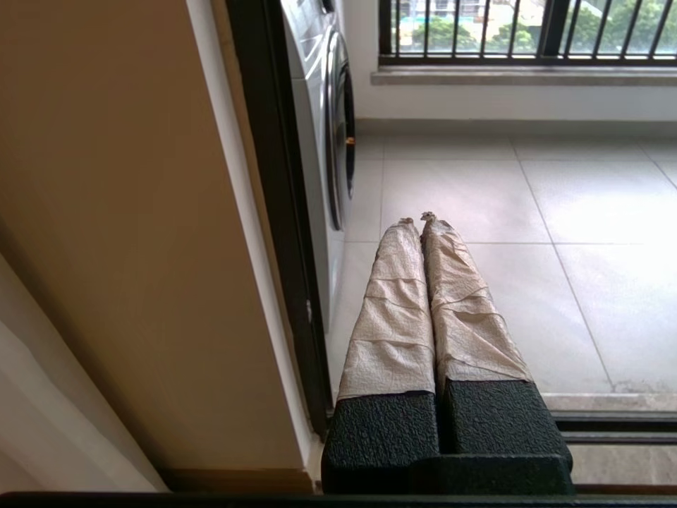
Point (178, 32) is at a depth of 15.7in.
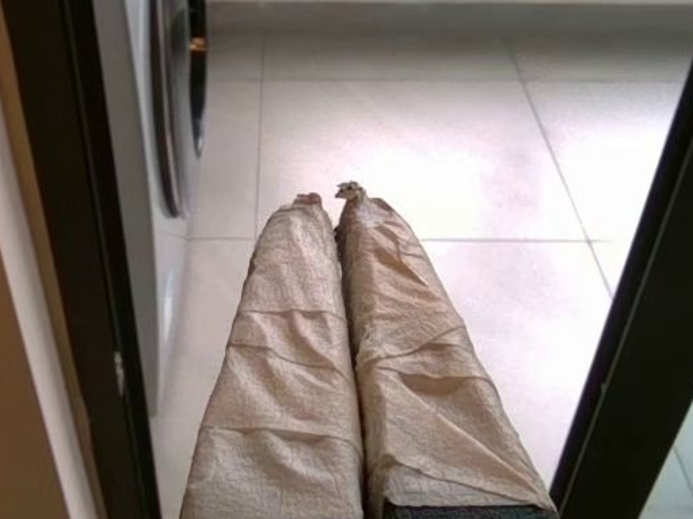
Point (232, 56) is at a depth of 82.8in.
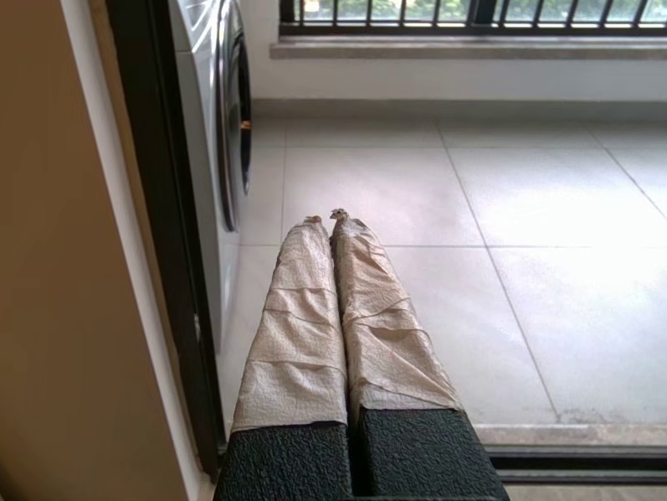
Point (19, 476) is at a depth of 30.9in.
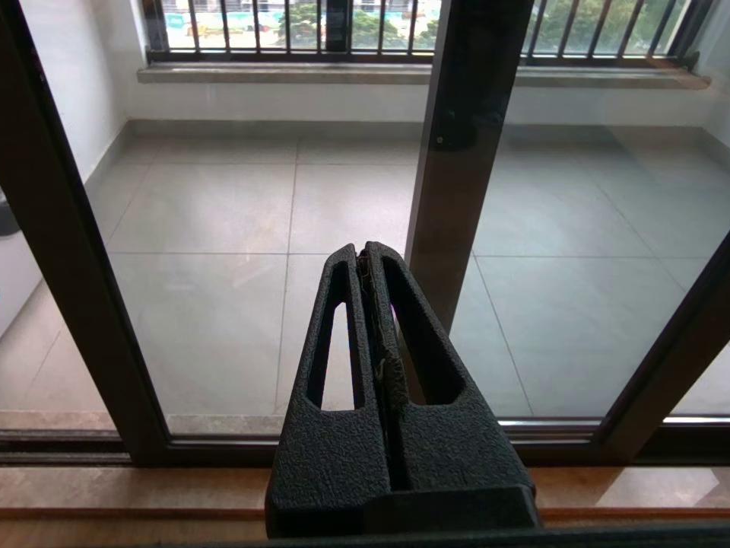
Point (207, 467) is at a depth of 36.9in.
